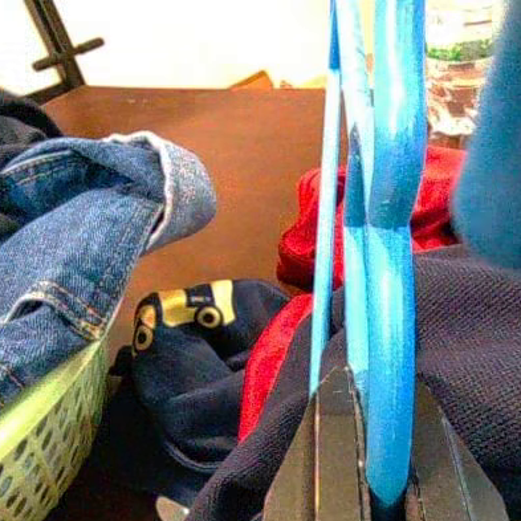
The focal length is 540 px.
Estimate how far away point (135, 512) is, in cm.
21.3
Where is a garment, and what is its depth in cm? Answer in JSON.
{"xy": [167, 434], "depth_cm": 21.3}
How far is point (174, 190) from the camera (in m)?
0.190
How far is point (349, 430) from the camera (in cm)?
8.1
